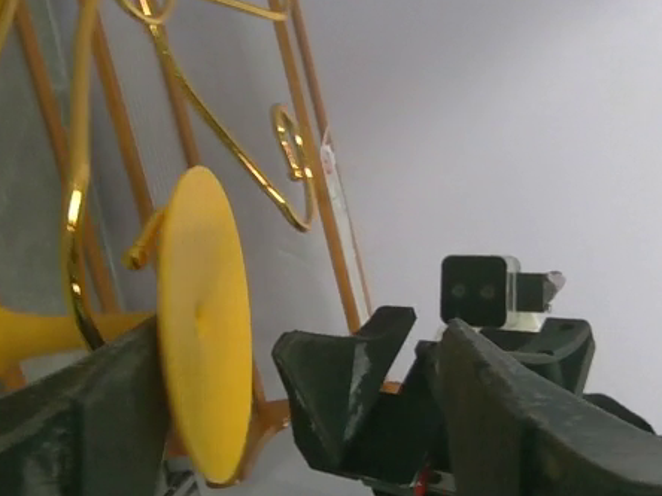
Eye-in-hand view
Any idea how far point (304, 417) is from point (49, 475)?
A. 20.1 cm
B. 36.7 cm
A
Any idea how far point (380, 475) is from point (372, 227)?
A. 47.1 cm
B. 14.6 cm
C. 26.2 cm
A
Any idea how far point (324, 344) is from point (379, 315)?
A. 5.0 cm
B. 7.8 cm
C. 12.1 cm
B
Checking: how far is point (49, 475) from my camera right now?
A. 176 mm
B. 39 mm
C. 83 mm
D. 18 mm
C
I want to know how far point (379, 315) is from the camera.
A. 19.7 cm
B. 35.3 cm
B
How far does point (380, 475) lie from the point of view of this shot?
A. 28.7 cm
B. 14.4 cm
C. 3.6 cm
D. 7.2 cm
A
